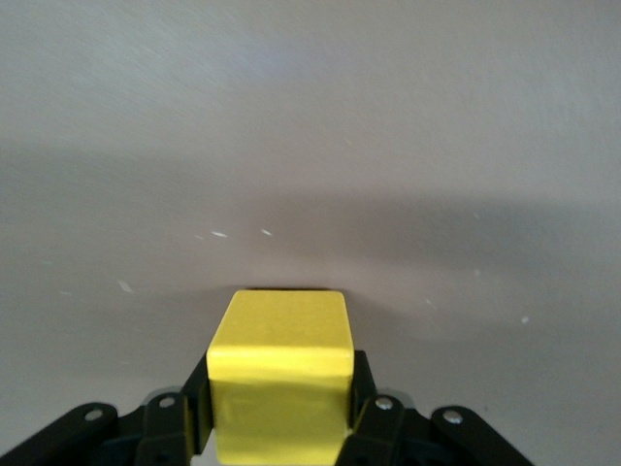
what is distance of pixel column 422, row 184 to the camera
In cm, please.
Looks like 16.7 cm.
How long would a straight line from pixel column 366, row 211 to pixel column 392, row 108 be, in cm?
Best guess: 4.6 cm.
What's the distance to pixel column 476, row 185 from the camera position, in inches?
Around 6.6 in.
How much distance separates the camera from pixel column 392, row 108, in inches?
It's roughly 6.3 in from the lens.
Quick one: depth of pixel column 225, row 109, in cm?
The camera is 16.0 cm from pixel column 225, row 109.
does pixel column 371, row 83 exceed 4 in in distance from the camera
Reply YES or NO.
YES
